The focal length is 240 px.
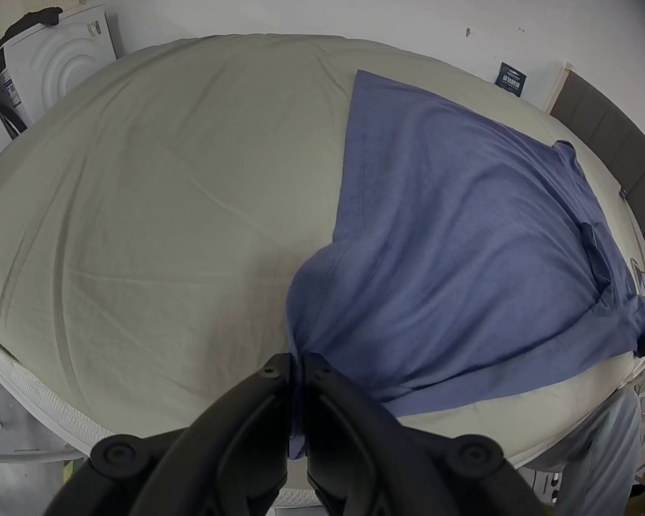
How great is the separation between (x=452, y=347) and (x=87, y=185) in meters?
0.39

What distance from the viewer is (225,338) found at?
0.13 meters

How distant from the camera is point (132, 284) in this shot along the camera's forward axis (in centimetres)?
13.7

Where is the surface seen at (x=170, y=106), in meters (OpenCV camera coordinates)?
(-0.217, -0.224, 0.264)

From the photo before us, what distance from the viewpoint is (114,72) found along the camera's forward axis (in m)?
0.39

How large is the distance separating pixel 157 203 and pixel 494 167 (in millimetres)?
394

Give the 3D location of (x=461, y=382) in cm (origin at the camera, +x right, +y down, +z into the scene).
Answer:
(10.6, 9.3, 15.1)

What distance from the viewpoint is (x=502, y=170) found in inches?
10.35

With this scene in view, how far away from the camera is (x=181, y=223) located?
0.550 feet

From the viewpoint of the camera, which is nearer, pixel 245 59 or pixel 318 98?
pixel 318 98

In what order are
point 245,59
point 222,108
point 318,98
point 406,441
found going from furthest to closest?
point 245,59, point 318,98, point 222,108, point 406,441

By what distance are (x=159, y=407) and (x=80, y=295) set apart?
10.8cm

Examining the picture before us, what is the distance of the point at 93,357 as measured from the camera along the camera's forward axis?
0.11 metres

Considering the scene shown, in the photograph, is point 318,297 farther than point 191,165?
No

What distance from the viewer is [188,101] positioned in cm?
27.0

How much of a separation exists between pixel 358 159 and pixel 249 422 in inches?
8.98

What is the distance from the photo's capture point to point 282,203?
0.19m

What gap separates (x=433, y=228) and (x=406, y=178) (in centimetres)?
6.0

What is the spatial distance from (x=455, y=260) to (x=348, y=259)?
3.85 inches

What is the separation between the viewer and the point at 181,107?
26.2 cm

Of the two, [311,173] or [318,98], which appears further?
[318,98]

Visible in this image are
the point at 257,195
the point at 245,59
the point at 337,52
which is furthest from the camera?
the point at 337,52

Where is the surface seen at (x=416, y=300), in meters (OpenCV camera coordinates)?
(0.070, 0.031, 0.172)
